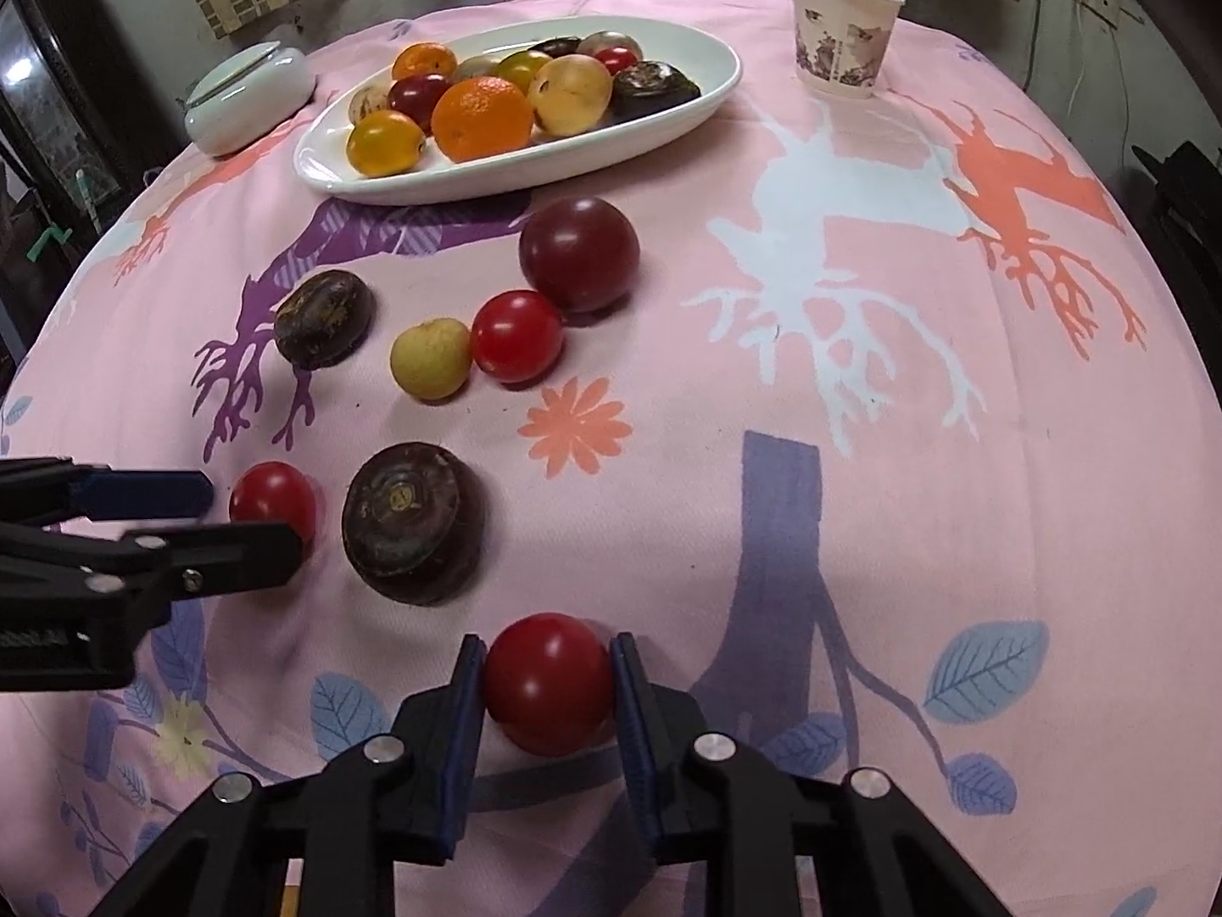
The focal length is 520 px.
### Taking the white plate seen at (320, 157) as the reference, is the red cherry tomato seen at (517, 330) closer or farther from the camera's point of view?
closer

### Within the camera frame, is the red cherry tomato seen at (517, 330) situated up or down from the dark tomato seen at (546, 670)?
up

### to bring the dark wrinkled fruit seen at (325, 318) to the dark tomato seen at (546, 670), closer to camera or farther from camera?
closer

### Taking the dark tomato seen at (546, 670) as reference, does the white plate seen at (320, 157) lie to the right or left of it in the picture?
left

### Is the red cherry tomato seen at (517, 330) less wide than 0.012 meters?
no

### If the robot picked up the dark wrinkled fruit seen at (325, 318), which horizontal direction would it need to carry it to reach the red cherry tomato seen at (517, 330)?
right

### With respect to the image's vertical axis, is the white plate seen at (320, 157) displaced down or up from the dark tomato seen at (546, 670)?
up

